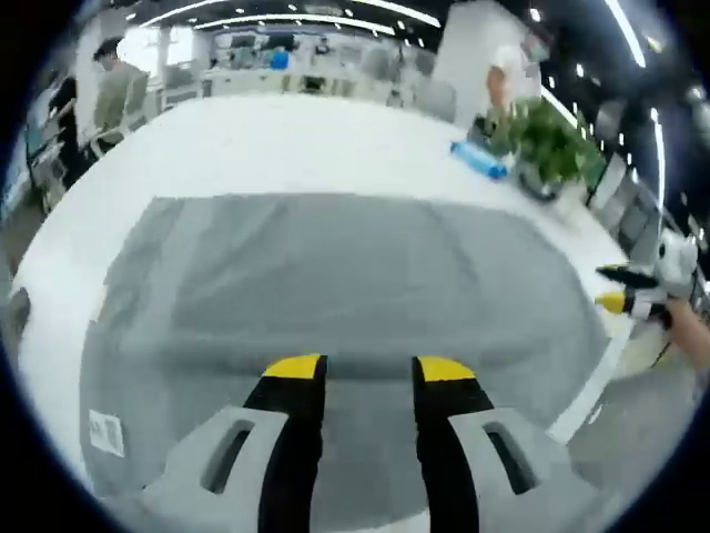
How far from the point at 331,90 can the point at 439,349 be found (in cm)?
307.1

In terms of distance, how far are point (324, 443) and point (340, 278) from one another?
0.506ft

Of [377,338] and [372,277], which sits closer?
[377,338]

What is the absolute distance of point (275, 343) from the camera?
0.164 meters

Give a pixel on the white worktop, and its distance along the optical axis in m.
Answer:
[276, 128], 0.537 m

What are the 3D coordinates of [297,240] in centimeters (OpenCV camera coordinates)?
(-7.3, -2.1, 25.4)

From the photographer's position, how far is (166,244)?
0.183 metres

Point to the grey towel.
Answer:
(355, 279)

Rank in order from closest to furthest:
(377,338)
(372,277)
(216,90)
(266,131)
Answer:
1. (377,338)
2. (372,277)
3. (266,131)
4. (216,90)

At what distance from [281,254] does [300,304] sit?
6.3cm

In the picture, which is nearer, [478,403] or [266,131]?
[478,403]

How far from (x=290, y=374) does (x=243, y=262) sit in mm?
154

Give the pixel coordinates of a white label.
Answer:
(105, 430)

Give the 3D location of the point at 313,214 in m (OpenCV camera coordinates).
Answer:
(-0.065, -0.058, 0.297)

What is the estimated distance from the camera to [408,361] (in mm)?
186

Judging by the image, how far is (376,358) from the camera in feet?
0.596

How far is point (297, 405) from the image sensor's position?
0.222ft

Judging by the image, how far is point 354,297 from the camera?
0.221 meters

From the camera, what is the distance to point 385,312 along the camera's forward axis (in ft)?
0.714

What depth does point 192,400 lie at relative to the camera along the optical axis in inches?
4.15
